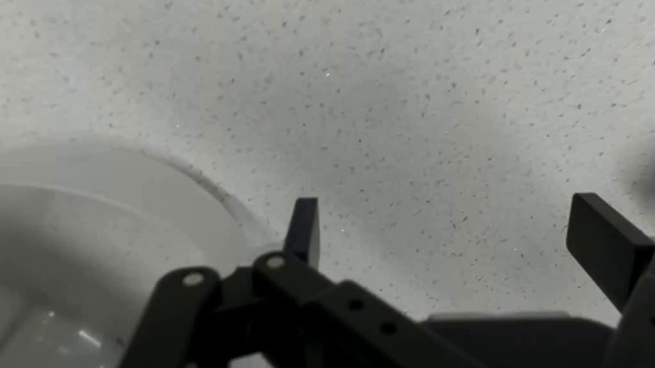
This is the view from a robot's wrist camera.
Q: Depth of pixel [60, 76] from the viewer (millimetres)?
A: about 263 mm
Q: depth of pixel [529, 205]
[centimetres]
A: about 30.3 cm
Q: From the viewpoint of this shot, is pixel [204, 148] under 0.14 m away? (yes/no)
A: no
